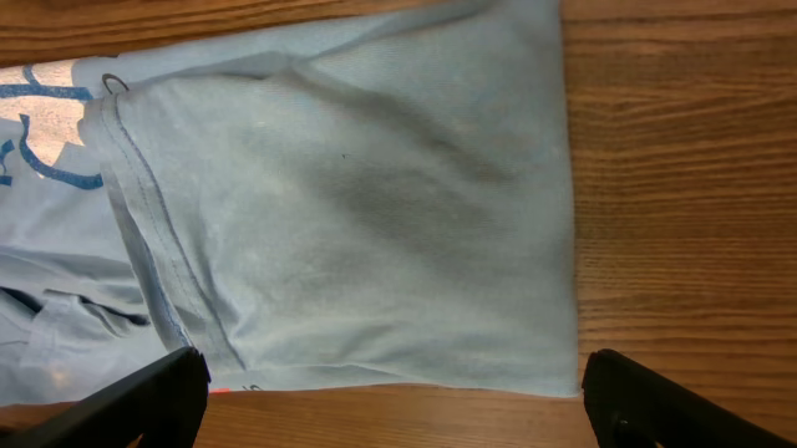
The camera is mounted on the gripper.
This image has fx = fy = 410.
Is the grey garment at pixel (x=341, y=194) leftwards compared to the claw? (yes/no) yes
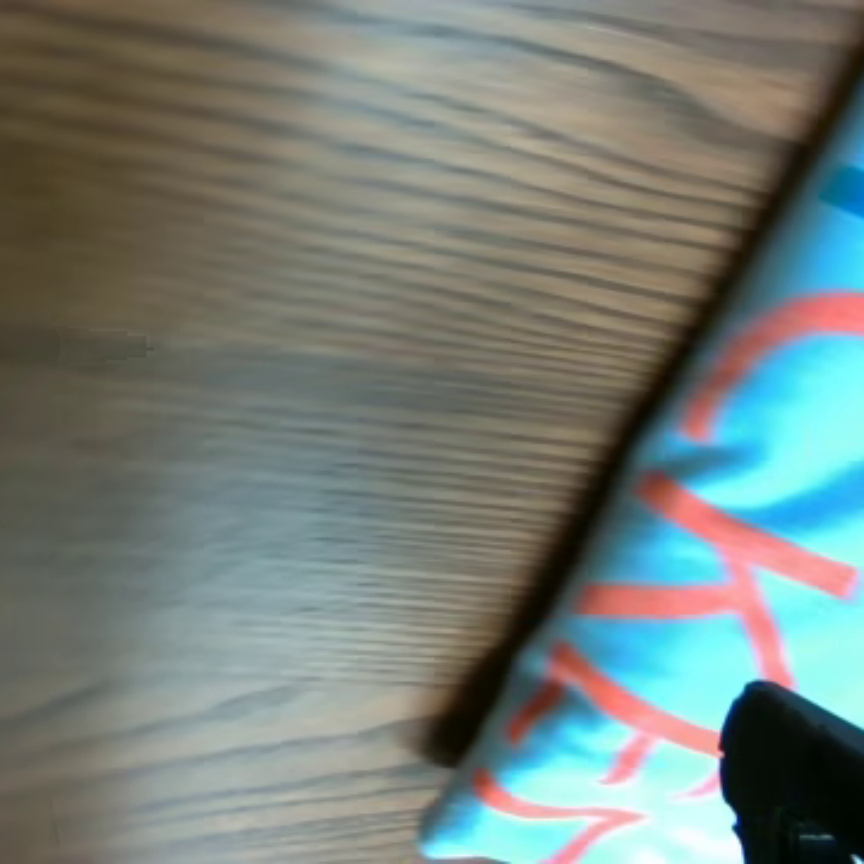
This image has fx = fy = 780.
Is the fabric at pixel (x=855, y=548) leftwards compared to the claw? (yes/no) no
